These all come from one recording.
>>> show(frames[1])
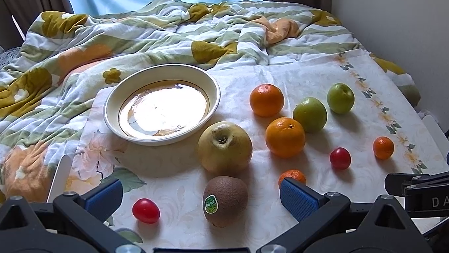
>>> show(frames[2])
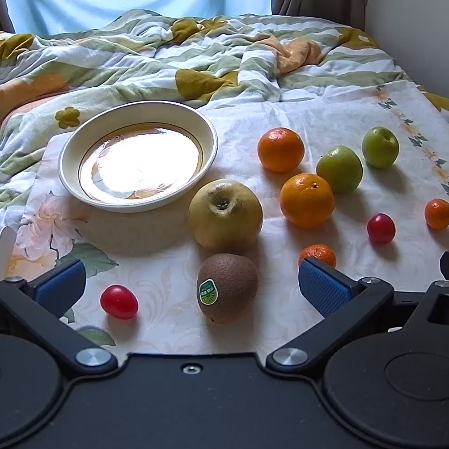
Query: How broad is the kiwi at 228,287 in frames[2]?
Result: 4.9 cm
